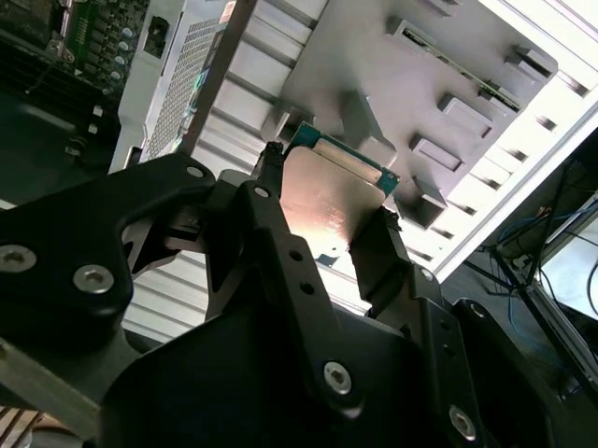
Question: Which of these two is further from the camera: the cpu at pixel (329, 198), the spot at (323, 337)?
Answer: The cpu at pixel (329, 198)

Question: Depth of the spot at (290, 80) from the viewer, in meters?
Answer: 0.361 m

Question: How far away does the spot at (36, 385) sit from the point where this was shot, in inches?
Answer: 2.3 in

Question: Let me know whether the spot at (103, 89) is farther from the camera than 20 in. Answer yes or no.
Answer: No

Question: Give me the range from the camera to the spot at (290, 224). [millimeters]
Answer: 148 mm

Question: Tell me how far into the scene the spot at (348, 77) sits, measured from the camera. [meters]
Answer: 0.357 m

